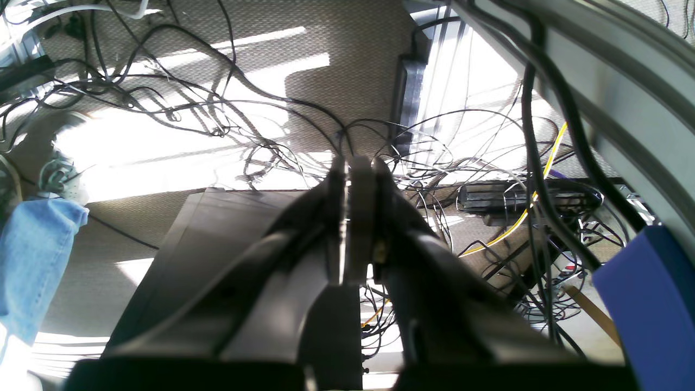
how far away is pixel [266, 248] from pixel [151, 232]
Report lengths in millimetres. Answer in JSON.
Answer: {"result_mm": 1064}
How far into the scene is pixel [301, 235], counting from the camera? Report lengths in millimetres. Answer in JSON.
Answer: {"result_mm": 84}
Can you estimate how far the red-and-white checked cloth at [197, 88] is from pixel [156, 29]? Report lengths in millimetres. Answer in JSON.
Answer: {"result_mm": null}
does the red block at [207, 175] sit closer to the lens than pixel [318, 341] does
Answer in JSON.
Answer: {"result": null}
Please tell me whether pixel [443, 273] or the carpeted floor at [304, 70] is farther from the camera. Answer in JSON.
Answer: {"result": "carpeted floor at [304, 70]"}
